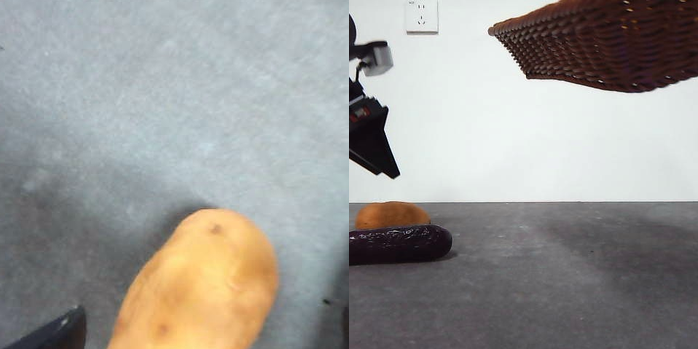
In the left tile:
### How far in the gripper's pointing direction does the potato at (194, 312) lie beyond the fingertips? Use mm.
Still 38 mm.

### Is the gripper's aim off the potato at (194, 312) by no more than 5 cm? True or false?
True.

